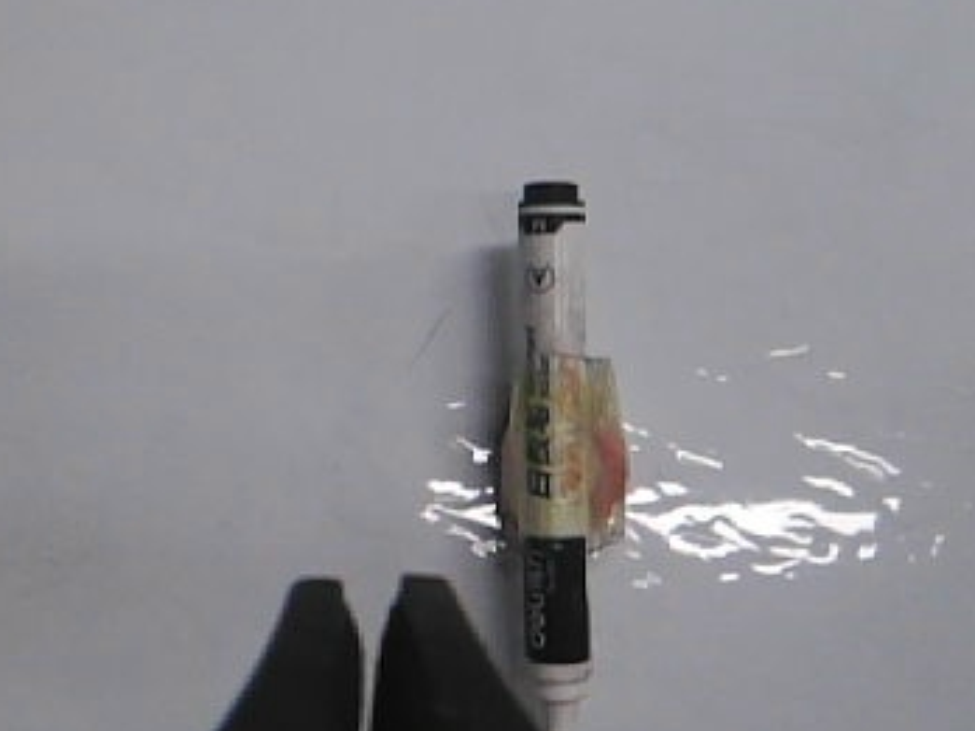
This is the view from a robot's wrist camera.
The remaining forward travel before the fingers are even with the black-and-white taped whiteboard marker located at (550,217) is 18.4 cm.
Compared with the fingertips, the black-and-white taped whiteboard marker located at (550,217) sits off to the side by 4.2 cm to the right.
